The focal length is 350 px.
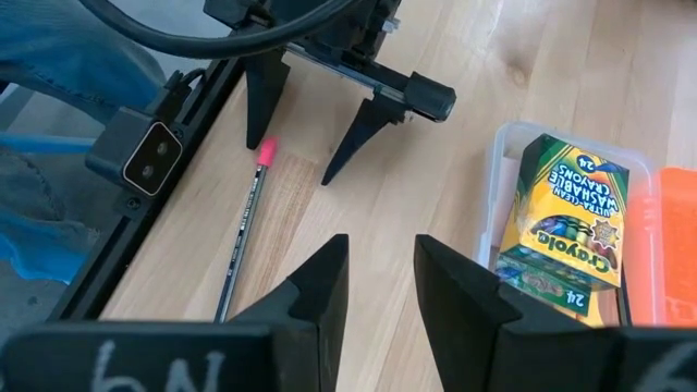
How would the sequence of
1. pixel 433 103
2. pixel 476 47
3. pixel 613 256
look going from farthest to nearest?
pixel 476 47 → pixel 613 256 → pixel 433 103

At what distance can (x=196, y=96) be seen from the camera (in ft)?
0.93

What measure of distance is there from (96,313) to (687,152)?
20.33 inches

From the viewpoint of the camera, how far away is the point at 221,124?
28.6 centimetres

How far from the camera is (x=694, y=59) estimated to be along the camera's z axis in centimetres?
36.2

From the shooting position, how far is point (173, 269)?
0.823 feet

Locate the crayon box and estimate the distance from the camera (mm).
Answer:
[566, 212], 247 mm

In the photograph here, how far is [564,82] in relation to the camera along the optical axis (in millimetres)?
335

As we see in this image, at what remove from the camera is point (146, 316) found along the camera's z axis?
241mm

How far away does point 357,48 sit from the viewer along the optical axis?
22.9cm

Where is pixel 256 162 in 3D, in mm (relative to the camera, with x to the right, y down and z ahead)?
(-72, -27, 280)

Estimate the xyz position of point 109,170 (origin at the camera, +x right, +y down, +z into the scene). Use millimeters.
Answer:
(-141, -15, 207)

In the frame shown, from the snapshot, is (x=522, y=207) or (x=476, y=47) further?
(x=476, y=47)

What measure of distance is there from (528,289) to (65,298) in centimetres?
32.3

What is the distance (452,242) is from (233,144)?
191 mm

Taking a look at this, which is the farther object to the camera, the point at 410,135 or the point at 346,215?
the point at 410,135

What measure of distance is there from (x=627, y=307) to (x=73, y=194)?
0.43 meters

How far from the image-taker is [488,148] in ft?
1.00
